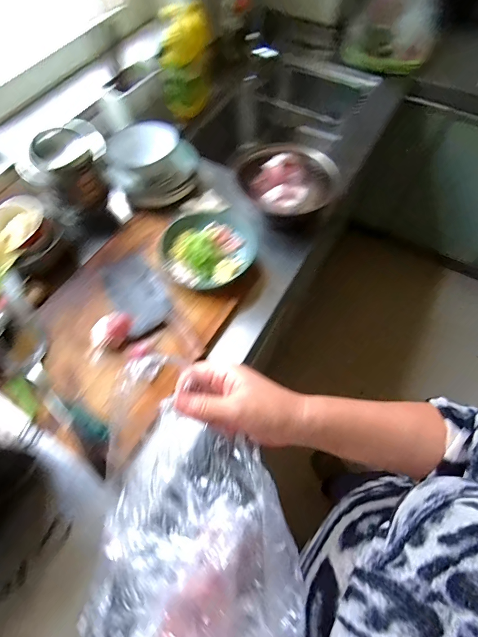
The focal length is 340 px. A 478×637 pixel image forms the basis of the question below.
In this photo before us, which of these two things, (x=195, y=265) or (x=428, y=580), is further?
(x=195, y=265)

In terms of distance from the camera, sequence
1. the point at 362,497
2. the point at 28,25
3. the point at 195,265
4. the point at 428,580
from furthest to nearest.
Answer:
the point at 28,25 → the point at 195,265 → the point at 362,497 → the point at 428,580

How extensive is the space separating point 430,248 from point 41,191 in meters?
1.589

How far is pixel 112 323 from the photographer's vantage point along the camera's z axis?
23.68 inches

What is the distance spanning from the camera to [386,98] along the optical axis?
1145mm

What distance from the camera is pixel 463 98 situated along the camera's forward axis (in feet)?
3.683

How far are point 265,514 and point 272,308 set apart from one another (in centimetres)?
47.1

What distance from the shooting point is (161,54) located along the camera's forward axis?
831mm

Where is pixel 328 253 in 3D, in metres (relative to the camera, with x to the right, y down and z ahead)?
(0.481, -0.348, 1.837)

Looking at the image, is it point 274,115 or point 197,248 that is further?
point 274,115

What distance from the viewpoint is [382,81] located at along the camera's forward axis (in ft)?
3.690

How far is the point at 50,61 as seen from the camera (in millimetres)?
729

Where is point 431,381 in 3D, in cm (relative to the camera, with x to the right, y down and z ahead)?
(106.4, 34.9, 189.3)

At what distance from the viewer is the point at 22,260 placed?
654 millimetres

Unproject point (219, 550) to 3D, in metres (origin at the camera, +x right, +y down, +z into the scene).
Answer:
(-0.015, 0.180, 0.265)

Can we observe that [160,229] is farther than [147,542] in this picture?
Yes

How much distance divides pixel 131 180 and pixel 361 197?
112.7cm

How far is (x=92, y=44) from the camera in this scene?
0.735 meters

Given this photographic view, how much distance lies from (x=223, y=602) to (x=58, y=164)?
728 mm

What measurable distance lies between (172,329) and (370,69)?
1.164 meters

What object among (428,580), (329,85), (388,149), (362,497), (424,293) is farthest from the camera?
(424,293)

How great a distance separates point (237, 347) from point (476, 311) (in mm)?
1474

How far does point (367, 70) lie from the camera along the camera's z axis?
3.831 feet
